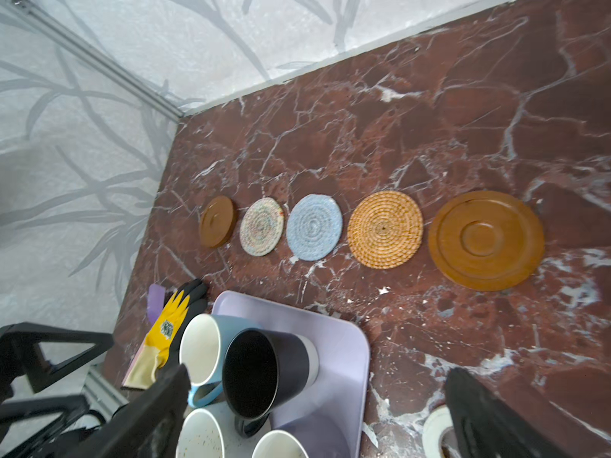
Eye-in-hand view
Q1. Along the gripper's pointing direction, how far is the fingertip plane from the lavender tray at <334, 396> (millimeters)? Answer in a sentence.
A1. In the pointing direction, the distance still to close between the jaws and the lavender tray at <334, 396> is 148 mm.

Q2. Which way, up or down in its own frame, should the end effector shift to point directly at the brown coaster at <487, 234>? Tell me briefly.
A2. Go down.

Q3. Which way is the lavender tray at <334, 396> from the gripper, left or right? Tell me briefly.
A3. The lavender tray at <334, 396> lies to the gripper's right.

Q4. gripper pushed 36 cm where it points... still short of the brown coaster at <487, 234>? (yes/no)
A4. no

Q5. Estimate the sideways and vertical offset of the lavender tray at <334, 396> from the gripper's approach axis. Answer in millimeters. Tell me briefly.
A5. You'd move 31 mm right and 245 mm down.

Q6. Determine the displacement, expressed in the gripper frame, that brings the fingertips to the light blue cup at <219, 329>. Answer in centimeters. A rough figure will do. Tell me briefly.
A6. You'd move 12 cm left, 17 cm down and 18 cm forward.

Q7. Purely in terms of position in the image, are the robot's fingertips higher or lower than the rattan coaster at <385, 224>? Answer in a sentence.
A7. The robot's fingertips are lower in the image.

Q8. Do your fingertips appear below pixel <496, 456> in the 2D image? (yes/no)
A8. No.

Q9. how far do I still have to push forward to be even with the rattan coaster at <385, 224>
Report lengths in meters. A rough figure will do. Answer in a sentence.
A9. The axial distance from the jaws to the rattan coaster at <385, 224> is 0.26 m.

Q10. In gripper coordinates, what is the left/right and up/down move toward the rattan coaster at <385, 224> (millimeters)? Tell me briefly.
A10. It's 105 mm right and 69 mm down.

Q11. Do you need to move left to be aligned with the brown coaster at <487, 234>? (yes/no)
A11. no

